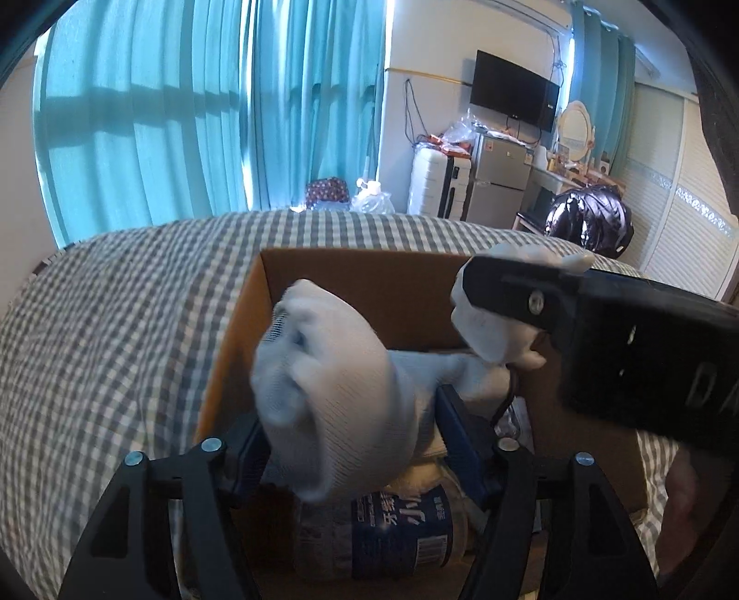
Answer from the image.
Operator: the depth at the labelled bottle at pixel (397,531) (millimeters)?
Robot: 104
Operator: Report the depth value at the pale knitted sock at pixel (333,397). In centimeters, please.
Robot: 7.4
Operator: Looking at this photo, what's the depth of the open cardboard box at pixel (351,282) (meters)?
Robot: 0.181
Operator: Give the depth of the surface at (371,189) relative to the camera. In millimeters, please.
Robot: 1342
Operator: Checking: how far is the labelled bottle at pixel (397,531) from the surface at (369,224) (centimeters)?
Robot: 33.8
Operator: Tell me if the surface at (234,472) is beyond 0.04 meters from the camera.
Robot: Yes.
